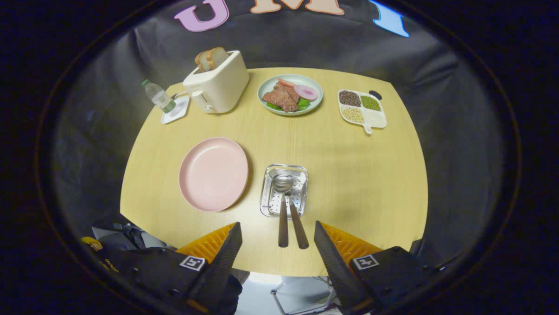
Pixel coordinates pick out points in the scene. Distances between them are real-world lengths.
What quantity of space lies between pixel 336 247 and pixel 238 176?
309mm

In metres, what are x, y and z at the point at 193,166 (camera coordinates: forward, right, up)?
(0.381, -0.245, -0.026)

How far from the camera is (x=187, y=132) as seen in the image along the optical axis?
450 mm

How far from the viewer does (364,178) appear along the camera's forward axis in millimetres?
332

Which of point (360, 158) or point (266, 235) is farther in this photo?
point (360, 158)

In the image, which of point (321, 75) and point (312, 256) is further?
point (321, 75)

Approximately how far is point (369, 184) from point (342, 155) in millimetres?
111

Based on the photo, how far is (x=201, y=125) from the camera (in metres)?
0.453

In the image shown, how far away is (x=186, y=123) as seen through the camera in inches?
18.44

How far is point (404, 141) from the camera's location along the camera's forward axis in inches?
14.15

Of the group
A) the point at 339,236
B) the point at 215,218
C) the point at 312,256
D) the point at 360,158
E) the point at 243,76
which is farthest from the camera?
the point at 243,76

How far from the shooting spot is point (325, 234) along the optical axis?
4.30 inches

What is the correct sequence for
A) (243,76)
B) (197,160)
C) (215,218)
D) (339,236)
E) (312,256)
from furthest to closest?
(243,76)
(197,160)
(215,218)
(312,256)
(339,236)

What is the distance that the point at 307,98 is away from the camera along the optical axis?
1.387ft

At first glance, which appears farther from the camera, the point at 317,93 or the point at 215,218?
the point at 317,93

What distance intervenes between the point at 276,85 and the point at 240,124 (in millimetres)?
197

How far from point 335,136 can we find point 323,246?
0.343 meters

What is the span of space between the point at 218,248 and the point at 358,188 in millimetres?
336

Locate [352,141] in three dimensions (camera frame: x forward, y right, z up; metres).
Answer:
(0.378, 0.198, 0.053)

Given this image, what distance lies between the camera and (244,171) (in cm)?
36.0

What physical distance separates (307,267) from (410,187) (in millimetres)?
372

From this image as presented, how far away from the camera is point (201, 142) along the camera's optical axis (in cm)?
38.4

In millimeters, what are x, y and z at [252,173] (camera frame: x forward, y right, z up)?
(369, -66, -45)
